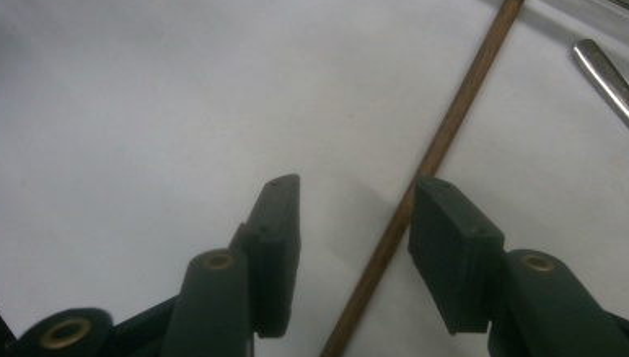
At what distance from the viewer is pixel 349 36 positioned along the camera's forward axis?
0.146 meters

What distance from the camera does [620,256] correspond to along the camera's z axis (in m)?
0.111

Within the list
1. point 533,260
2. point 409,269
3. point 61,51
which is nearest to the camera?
point 533,260

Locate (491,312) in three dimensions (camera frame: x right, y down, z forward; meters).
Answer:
(0.037, 0.028, 0.072)

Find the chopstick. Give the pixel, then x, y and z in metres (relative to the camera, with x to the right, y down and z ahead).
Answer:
(435, 154), at (0.044, -0.009, 0.127)

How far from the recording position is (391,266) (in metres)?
0.120

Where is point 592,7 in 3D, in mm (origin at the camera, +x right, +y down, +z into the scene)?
(108, -67, 134)

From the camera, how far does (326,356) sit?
4.50 inches

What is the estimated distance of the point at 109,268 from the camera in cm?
13.3

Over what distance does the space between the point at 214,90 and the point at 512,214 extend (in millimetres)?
123

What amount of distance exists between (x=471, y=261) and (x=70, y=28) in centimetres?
19.6

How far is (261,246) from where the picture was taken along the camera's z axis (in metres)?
0.071

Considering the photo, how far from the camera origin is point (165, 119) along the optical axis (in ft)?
0.483

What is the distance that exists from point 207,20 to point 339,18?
5.9 centimetres

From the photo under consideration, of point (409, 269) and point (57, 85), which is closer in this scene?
point (409, 269)

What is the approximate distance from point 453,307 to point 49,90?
0.183m

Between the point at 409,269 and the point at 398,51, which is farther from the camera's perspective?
the point at 398,51

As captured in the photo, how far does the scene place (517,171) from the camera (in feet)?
0.401
